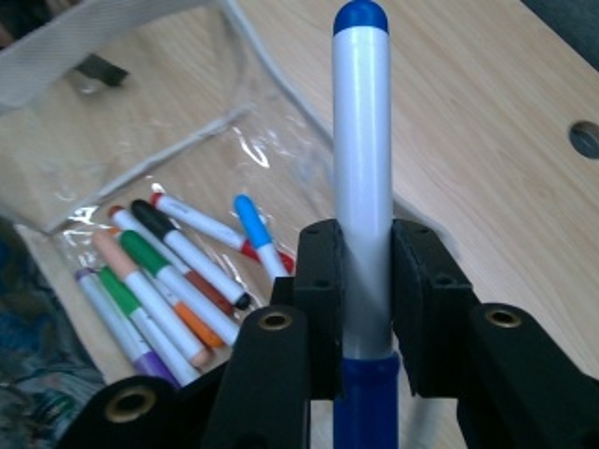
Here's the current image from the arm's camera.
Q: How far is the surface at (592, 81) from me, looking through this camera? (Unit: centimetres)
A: 44.7 cm.
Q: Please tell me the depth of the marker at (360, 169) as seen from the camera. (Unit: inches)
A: Close to 4.2 in.
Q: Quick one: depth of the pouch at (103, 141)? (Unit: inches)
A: It's roughly 15.4 in from the lens.
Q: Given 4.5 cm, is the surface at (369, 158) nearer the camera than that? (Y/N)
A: N
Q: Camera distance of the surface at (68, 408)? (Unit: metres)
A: Roughly 0.320 m.
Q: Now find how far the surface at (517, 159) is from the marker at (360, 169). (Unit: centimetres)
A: Estimated: 36.8 cm.
